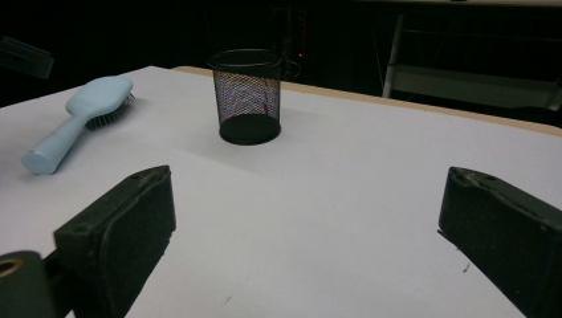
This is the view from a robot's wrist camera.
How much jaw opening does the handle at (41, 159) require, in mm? I'd say 28 millimeters.
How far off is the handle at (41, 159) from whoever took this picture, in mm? It's about 297 millimeters away.
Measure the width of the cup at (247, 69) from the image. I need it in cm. I'd say 7.4 centimeters.
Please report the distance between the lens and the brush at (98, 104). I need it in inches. I'd say 15.4 inches.
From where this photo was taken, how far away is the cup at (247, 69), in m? It's 0.306 meters away.
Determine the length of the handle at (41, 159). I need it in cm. Somewhere around 7.7 centimeters.
